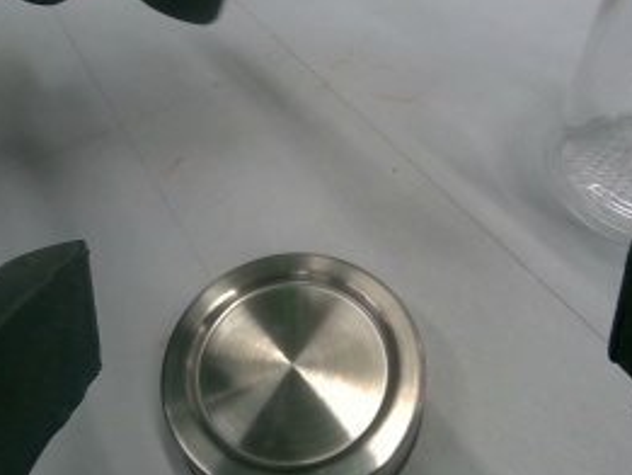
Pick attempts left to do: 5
Query: How far apart, point to point, are the spot at (52, 367) and the spot seen at (294, 379)? I need it in cm.
Result: Roughly 7.8 centimetres.
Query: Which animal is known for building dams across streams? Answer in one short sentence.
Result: Beavers are known for building dams across streams.
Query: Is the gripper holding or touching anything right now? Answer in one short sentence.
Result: No, the gripper doesn't appear to be holding or touching anything.
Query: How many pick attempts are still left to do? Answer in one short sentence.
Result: There are 5 pick attempts left to do.
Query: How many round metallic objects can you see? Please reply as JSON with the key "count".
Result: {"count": 1}
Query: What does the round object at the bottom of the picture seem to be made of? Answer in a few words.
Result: Shiny brushed metal
Query: closer one? the spot at (332, 180) / the spot at (490, 374)
Result: The spot at (490, 374) is nearer the lens.
